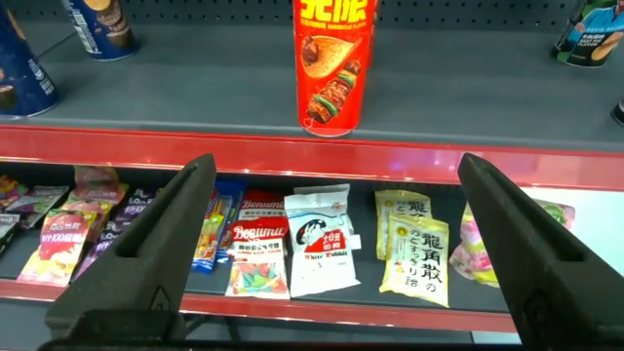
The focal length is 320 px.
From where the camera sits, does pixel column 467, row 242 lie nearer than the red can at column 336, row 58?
No
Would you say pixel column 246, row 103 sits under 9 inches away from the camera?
No
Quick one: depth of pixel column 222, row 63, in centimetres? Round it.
44 centimetres
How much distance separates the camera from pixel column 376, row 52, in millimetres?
464 millimetres
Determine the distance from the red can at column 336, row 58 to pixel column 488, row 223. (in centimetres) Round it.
19 centimetres
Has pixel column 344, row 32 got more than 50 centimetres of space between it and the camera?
No
